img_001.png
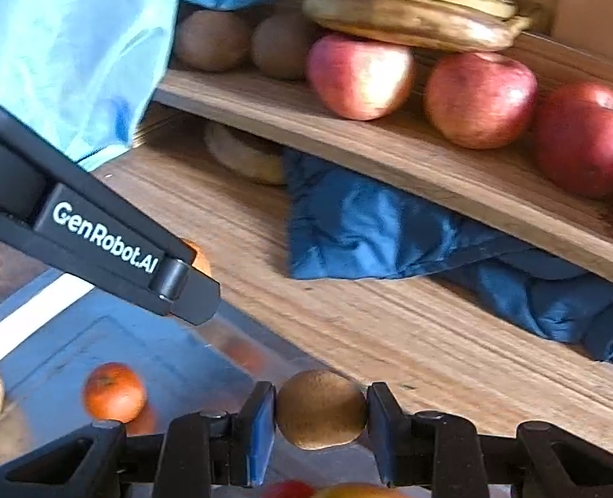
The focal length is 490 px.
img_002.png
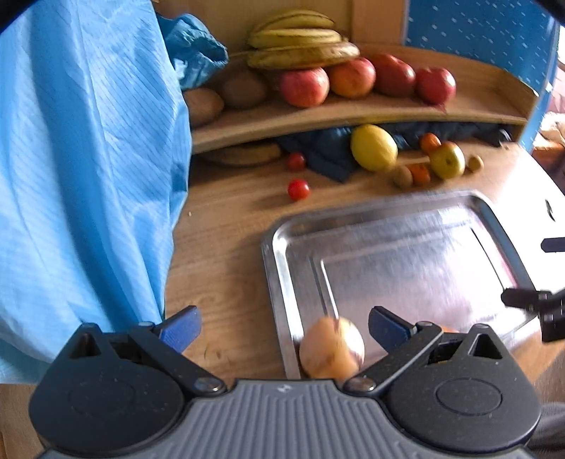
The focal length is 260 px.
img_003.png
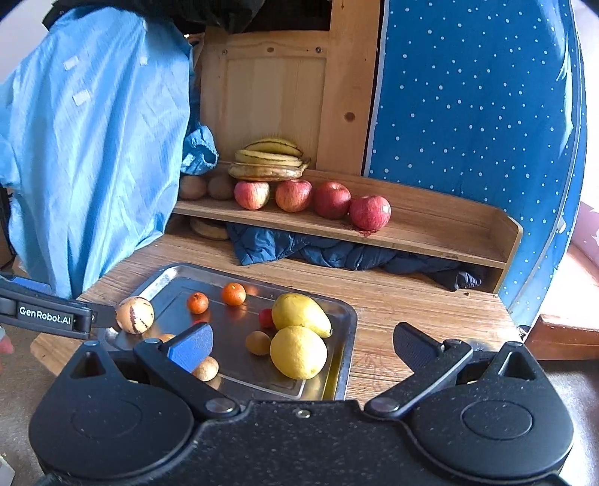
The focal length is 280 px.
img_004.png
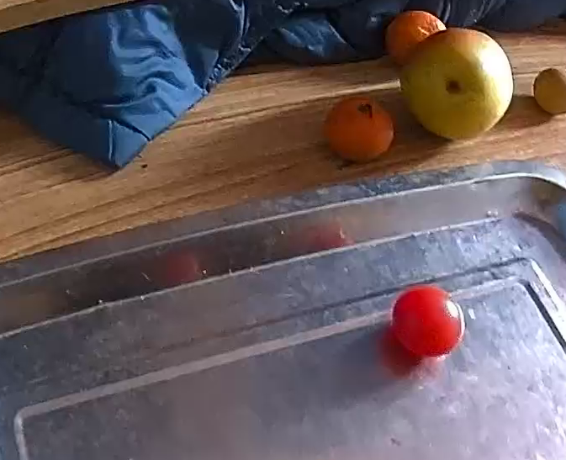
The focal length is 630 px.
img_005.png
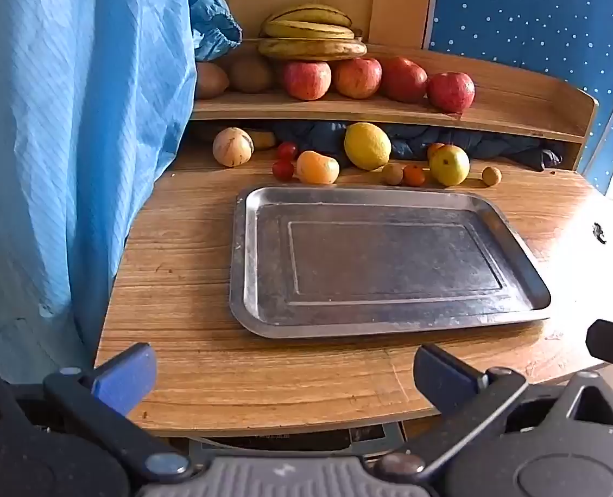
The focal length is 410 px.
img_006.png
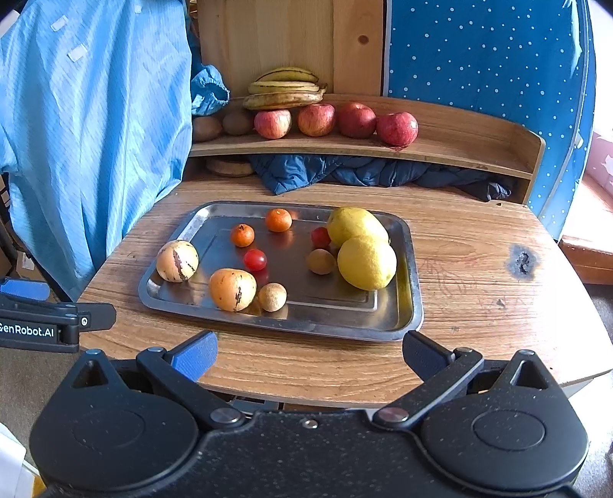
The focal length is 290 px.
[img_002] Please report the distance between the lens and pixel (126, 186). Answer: About 8.6 inches
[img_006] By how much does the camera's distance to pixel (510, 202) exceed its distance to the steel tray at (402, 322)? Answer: About 6.9 inches
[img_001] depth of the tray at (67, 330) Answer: About 9.8 inches
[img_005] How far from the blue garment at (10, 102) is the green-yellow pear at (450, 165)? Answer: About 18.0 inches
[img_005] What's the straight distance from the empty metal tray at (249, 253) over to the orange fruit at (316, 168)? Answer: About 5.7 inches
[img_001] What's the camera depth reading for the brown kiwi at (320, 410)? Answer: About 5.0 inches
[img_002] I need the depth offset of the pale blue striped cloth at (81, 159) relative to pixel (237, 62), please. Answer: About -5.9 inches
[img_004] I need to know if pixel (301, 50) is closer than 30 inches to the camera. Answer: Yes
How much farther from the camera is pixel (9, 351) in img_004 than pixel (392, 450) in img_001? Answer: 4.1 inches
